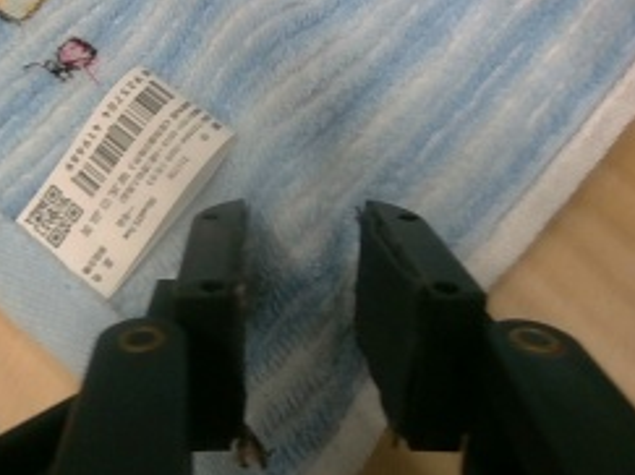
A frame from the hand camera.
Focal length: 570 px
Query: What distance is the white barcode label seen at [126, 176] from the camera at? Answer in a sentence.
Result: The white barcode label seen at [126, 176] appears at a camera distance of 0.114 m.
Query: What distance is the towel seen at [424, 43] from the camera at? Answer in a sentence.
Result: The towel seen at [424, 43] appears at a camera distance of 0.119 m.
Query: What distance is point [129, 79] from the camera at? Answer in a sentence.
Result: Point [129, 79] appears at a camera distance of 0.123 m.
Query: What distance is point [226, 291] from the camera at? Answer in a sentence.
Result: Point [226, 291] appears at a camera distance of 0.073 m.
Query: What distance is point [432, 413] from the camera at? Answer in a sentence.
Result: Point [432, 413] appears at a camera distance of 0.077 m.
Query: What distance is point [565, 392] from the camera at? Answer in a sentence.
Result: Point [565, 392] appears at a camera distance of 0.065 m.
